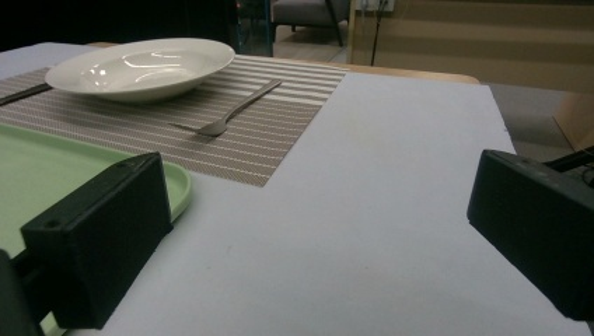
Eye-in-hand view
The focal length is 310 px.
distant one of point x=294, y=175, point x=184, y=297:
Point x=294, y=175.
point x=502, y=279 z-depth:
159 millimeters.
nearest pick (point x=496, y=317, point x=457, y=164):
Point x=496, y=317.
3D dist point x=294, y=175 to point x=554, y=133:
2119 millimeters.
point x=457, y=164 distance from point x=502, y=279:
108 millimeters.
Euclidean point x=184, y=297–point x=496, y=317:
153 millimeters.
point x=554, y=133 z distance from camera:
1738 millimeters.
point x=70, y=35 depth:
1039 millimeters.
